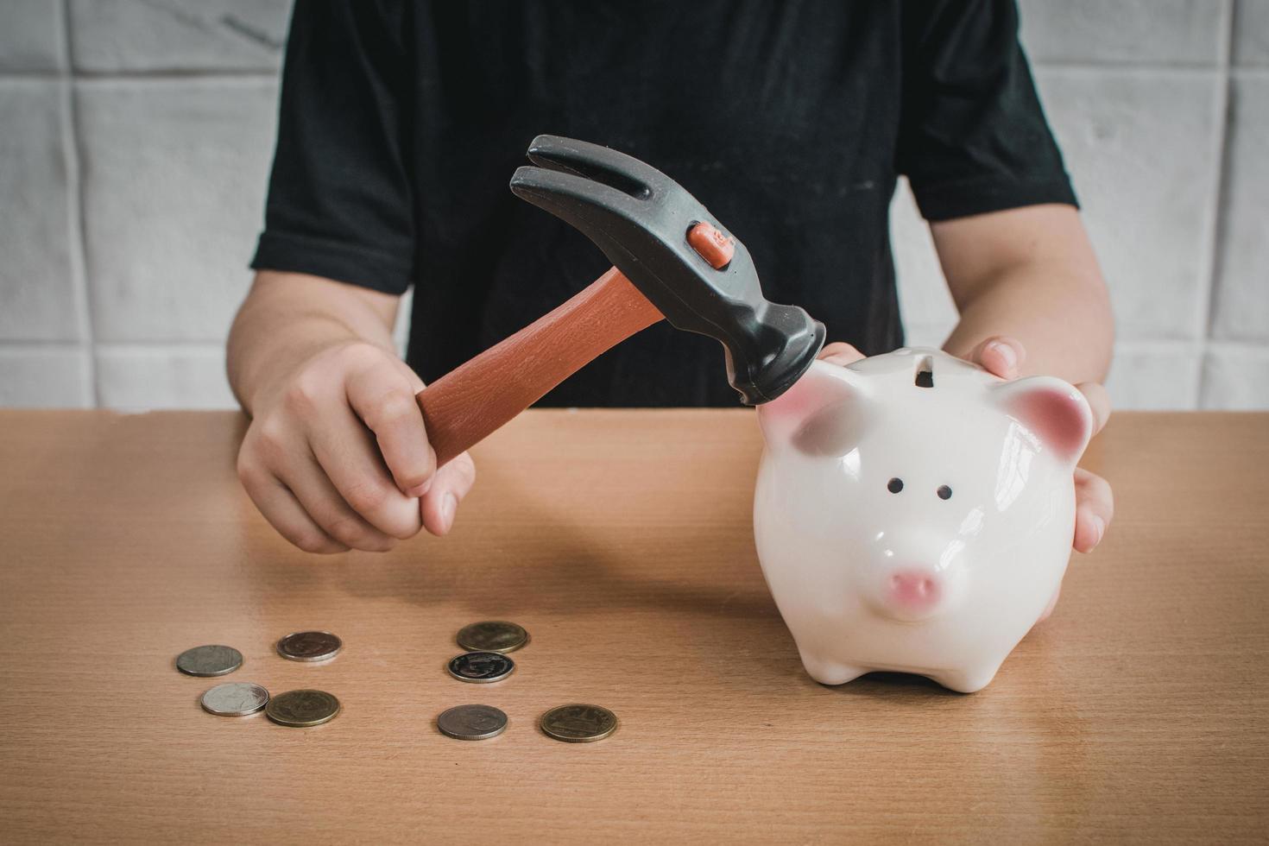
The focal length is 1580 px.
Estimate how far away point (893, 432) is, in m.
0.512
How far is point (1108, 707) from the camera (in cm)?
52.3
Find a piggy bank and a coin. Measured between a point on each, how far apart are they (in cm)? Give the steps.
Piggy bank: pixel (917, 514), depth ~ 50.1 cm
Coin: pixel (579, 723), depth ~ 50.9 cm
Difference across the image ~ 12.7 cm
Depth difference = 50.9 - 50.1 = 0.8 cm
Total distance = sqrt(difference across the image**2 + depth difference**2) = sqrt(12.7**2 + 0.8**2) = 12.7 cm
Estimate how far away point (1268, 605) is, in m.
0.599
